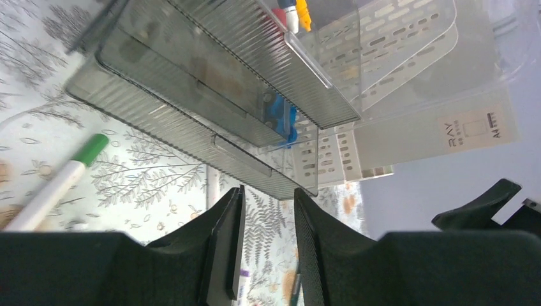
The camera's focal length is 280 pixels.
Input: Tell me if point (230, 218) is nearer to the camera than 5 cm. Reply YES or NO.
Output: NO.
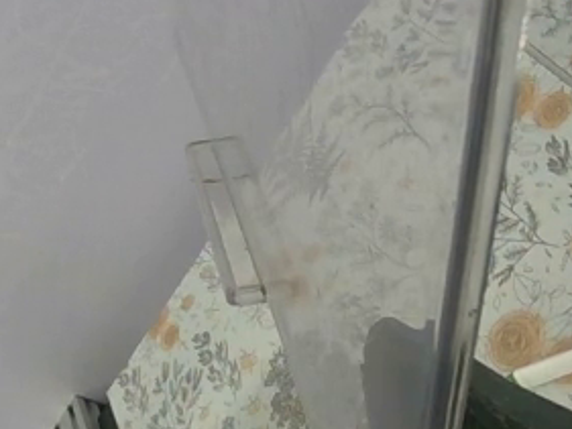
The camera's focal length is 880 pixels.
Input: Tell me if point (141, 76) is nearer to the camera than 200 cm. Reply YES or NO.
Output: YES.
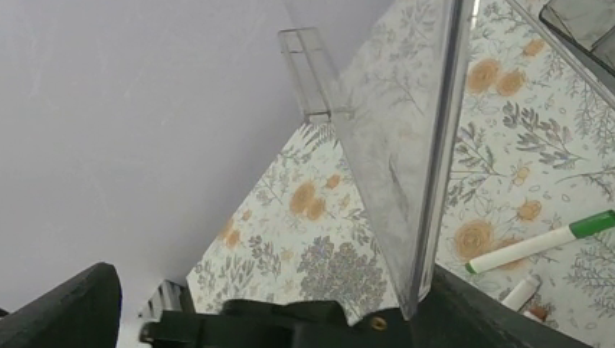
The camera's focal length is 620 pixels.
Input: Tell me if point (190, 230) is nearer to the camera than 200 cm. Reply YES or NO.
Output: YES.
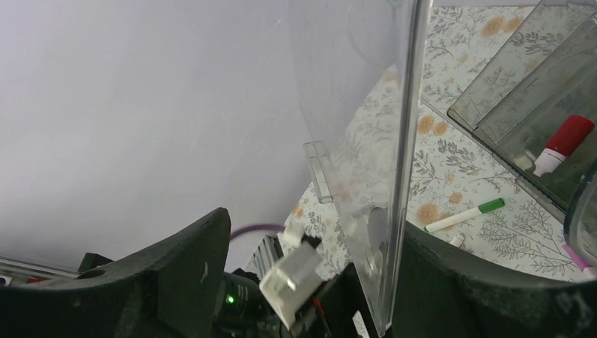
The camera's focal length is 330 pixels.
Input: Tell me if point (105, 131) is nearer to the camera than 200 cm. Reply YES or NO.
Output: YES.
